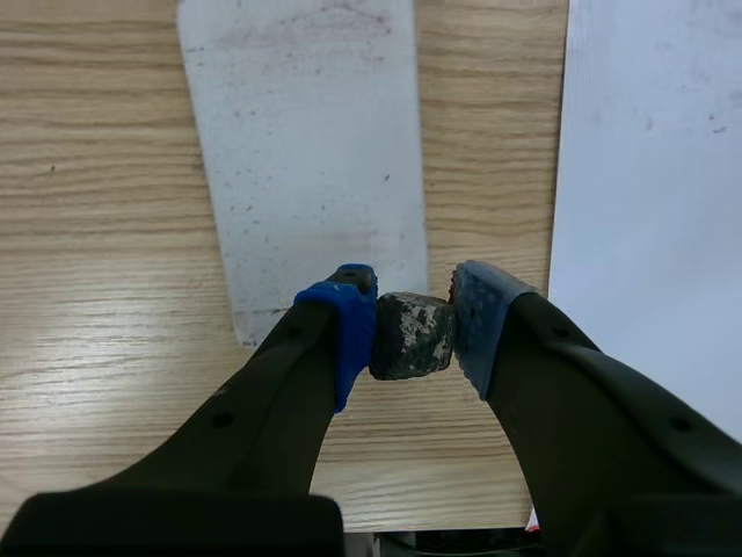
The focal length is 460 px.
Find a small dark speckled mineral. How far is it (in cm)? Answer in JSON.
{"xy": [413, 347], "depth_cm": 12.6}
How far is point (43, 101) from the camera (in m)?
0.132
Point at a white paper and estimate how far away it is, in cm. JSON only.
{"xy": [647, 248], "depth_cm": 14.3}
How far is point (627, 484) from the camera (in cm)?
7.4
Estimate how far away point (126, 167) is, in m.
0.137
